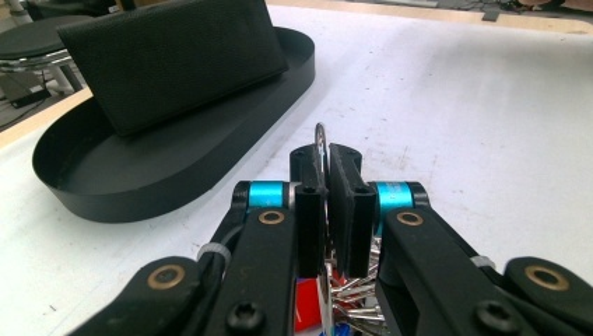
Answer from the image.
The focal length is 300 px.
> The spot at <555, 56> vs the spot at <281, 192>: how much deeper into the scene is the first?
25.2 cm
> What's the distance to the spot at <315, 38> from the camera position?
42.1 cm
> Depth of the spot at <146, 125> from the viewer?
27.8 cm
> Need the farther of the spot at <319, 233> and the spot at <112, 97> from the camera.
The spot at <112, 97>
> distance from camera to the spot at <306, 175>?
9.3 cm
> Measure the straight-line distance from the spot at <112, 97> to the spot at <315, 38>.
27.2 cm
